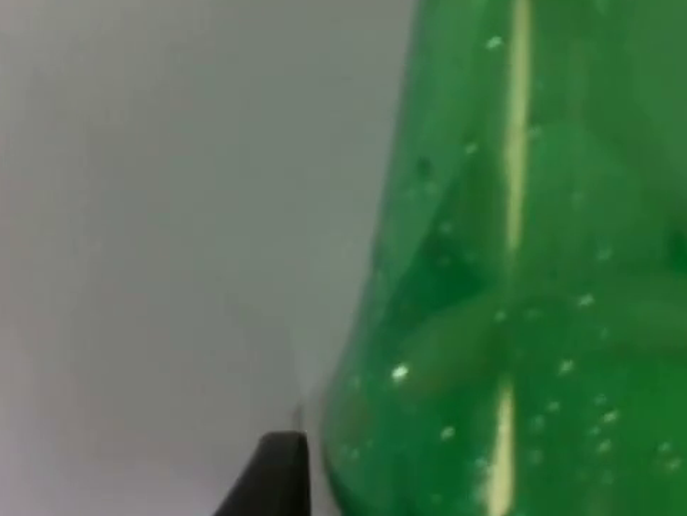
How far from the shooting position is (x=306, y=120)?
0.370ft

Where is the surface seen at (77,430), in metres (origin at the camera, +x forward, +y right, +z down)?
(0.122, -0.037, 0.024)

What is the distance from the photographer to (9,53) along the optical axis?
0.348ft

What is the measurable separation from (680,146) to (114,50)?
0.242ft

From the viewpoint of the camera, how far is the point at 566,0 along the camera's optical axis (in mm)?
109

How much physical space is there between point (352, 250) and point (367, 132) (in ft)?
0.053

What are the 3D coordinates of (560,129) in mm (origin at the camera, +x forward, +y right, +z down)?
(113, 28, -16)

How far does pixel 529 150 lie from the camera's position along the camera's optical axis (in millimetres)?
113

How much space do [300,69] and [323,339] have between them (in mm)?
37

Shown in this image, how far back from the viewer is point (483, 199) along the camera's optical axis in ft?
0.376

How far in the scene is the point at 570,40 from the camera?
0.362ft

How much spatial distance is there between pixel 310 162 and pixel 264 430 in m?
0.039

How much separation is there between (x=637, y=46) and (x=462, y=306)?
0.040 m

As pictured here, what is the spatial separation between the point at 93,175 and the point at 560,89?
60 mm

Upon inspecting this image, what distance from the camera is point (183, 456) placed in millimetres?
125

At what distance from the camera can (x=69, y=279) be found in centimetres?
11.5

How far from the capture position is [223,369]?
0.122m

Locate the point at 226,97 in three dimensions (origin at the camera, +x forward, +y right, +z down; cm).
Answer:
(11.1, -1.5, -2.0)
